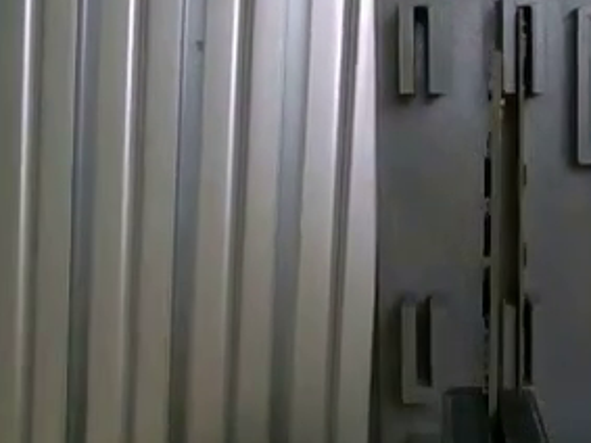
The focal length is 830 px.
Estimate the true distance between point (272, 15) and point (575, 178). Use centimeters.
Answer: About 13.0 centimetres
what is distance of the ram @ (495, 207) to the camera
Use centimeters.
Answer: About 30.2 centimetres
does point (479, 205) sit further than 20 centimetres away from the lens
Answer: Yes
